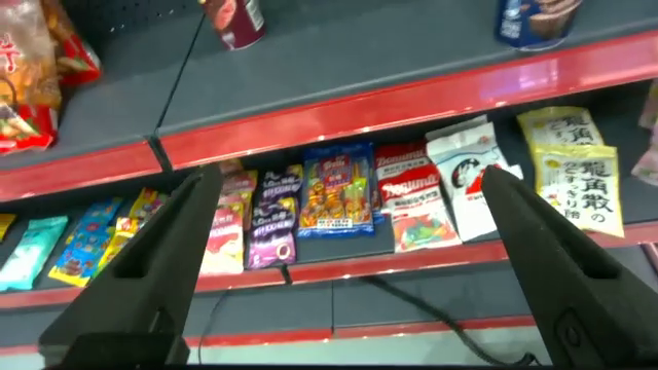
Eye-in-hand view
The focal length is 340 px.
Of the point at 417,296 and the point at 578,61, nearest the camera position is the point at 578,61.
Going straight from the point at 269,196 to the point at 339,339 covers 53.1 centimetres.
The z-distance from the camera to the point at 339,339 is 105.0 centimetres.
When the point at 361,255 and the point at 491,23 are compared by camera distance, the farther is the point at 361,255.
